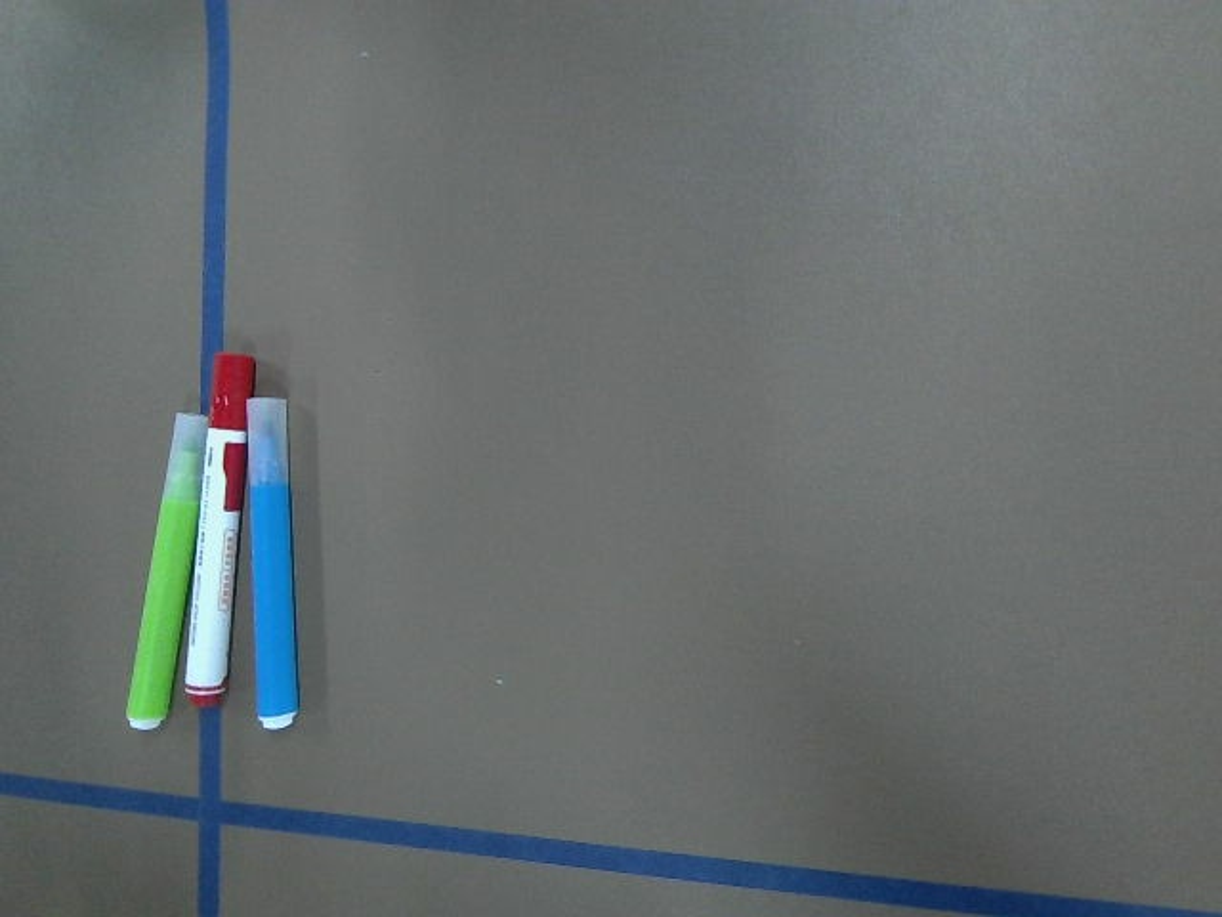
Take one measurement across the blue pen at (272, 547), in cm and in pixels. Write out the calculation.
True size ≈ 13.3 cm
Endpoints: (267, 397), (278, 728)
Size in the image = sqrt((278 - 267)^2 + (728 - 397)^2) = 331 px
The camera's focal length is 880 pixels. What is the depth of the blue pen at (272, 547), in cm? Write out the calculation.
Depth = focal length * true size / size in the image = 880 * 13.3 / 331 = 35.4 cm
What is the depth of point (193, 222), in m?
0.37
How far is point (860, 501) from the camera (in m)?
0.32
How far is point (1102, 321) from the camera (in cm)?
30.5
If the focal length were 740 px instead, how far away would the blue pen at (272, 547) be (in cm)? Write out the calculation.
Depth = focal length * true size / size in the image = 740 * 13.3 / 331 = 29.7 cm
